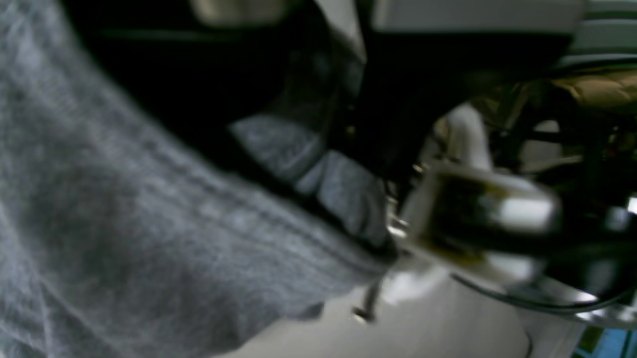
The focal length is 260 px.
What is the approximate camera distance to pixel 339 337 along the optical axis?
267 mm

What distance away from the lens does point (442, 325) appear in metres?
0.37

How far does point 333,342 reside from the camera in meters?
0.26

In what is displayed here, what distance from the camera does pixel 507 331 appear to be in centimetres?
50.1

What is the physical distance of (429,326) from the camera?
35.3 centimetres

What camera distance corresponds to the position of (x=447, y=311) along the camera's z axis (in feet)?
1.21

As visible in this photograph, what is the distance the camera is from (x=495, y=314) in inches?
18.04

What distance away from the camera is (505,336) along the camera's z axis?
49.9 centimetres

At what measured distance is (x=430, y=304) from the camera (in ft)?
1.13
